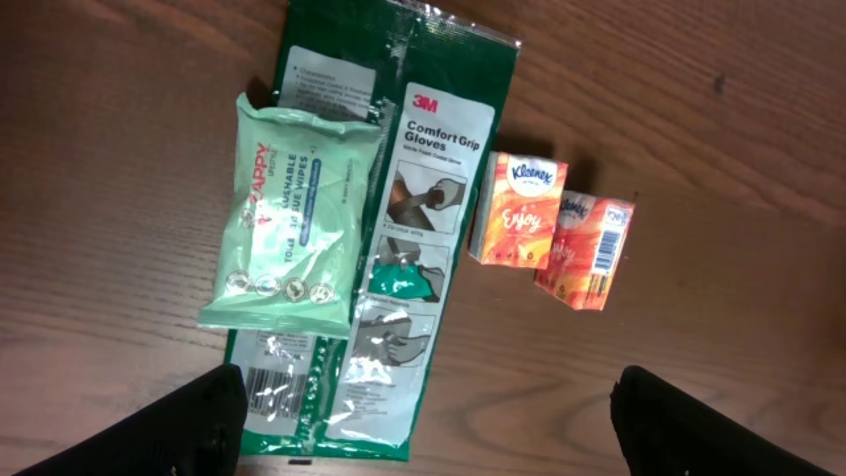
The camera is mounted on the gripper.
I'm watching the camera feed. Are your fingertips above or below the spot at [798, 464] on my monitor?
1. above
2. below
1.
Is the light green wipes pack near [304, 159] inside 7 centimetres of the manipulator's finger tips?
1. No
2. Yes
1.
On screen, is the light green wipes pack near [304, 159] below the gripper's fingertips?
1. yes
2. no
2.
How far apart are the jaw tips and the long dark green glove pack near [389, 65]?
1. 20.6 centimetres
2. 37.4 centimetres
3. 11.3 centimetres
1.
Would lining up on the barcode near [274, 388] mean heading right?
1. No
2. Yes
1.
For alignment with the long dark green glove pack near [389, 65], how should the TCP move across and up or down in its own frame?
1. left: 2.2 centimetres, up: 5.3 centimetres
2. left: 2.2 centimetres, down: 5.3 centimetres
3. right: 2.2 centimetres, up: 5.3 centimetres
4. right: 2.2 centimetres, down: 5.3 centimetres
1.
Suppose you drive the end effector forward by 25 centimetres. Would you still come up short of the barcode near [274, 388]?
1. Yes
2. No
2.
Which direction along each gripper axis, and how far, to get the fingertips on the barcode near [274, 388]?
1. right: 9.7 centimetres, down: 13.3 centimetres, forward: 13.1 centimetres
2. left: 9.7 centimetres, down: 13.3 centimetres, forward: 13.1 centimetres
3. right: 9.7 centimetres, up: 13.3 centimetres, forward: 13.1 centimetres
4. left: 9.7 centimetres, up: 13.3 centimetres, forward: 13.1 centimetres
2.
